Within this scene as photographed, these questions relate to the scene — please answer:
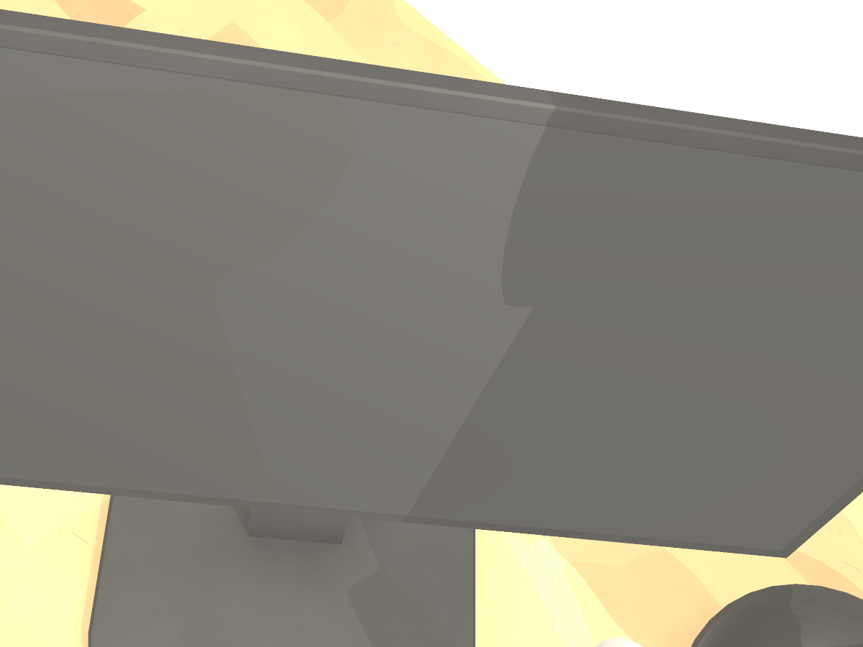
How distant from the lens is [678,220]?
47.2 cm

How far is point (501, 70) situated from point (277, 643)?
1499 millimetres

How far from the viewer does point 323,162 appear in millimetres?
447

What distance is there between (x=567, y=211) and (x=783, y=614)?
405 mm

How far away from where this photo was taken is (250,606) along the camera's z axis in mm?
736

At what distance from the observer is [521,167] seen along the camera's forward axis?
0.447 metres

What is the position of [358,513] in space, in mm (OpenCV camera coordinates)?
(-40, 104, 704)

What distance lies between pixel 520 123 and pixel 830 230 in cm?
13.2

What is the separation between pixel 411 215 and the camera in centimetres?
47.2

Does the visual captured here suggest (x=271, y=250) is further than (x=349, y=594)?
No

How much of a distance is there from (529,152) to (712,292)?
11.6 centimetres

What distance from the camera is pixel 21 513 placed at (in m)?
0.749

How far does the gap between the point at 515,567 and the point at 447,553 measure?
4.6 centimetres

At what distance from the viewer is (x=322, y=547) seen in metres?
0.763

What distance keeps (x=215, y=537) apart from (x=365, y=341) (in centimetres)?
25.6

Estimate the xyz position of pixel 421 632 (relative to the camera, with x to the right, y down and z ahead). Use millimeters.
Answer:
(-6, 180, 748)

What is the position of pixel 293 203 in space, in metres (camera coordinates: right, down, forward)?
(-0.050, -0.044, 0.467)

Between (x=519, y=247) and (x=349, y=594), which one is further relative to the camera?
(x=349, y=594)

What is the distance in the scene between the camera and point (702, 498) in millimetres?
678

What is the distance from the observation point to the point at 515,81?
6.832 ft
